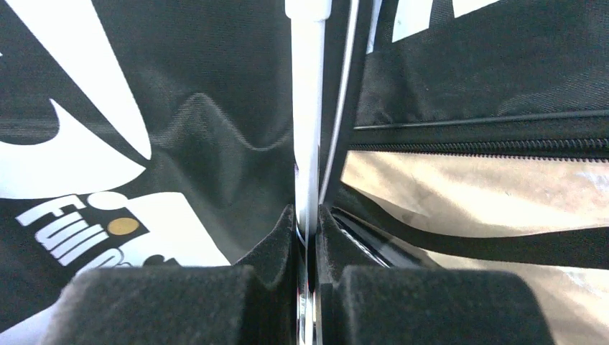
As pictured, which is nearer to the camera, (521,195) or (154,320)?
(154,320)

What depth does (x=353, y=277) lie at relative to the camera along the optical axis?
0.03 m

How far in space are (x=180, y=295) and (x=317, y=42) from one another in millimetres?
60

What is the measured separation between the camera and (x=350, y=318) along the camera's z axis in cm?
3.2

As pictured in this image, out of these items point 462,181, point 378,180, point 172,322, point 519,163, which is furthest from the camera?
point 378,180

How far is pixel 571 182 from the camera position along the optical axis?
4.82 inches

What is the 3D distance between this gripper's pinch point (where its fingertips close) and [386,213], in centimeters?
6.6

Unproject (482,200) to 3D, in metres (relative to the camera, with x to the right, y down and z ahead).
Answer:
(0.083, 0.011, 0.150)

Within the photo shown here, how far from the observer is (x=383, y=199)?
0.19 m

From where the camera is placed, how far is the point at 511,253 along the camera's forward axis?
14.8cm

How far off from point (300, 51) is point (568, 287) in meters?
0.16

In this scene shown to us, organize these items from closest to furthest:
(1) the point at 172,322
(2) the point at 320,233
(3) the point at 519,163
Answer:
1. (1) the point at 172,322
2. (2) the point at 320,233
3. (3) the point at 519,163

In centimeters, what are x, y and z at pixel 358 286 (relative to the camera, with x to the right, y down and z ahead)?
(0.5, 1.1, 3.3)

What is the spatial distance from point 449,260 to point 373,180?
6.1cm

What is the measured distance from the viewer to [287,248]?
90 millimetres

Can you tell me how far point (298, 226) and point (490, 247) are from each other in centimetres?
10.4

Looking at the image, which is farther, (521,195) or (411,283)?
(521,195)

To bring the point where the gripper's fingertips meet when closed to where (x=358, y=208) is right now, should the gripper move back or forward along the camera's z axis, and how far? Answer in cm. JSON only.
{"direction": "forward", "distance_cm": 4.4}

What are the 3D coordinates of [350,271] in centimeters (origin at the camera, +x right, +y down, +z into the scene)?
(0.4, 1.0, 3.4)

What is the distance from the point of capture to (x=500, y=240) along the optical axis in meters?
0.15

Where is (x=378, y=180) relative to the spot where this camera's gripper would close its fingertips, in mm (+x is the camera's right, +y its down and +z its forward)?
(43, -14, 39)

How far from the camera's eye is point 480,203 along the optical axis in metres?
0.15

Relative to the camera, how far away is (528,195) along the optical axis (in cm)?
13.5

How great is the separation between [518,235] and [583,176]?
3.8 centimetres

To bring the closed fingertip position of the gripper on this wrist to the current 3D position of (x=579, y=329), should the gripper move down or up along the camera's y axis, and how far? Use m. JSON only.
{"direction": "down", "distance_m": 0.054}

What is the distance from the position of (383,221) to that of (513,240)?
0.07 metres

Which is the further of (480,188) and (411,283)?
(480,188)
